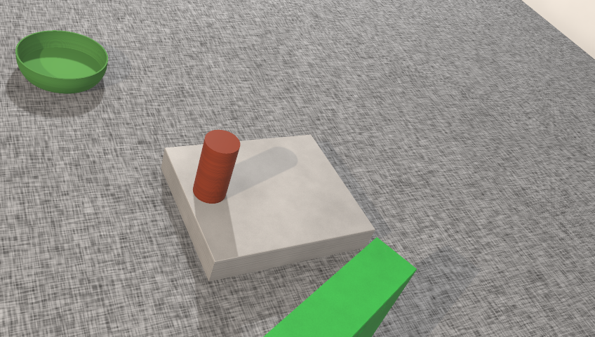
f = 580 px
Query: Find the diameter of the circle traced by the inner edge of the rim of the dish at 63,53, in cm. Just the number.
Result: 9.2
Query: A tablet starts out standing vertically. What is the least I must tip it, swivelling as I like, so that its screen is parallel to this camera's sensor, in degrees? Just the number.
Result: 39
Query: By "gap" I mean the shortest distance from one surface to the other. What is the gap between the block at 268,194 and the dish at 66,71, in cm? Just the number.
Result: 13.3
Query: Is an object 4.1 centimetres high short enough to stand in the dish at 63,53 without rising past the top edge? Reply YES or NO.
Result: NO
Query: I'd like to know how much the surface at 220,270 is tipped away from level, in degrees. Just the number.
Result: 90
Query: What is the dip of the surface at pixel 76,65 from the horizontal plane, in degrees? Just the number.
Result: 0
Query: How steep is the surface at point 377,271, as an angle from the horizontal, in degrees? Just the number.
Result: 0
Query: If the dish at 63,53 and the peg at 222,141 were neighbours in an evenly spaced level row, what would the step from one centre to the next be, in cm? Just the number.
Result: 24.9
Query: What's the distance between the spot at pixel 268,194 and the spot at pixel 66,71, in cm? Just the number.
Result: 28.1
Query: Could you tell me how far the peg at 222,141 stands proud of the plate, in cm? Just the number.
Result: 6.2
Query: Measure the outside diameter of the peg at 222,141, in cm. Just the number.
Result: 3.1
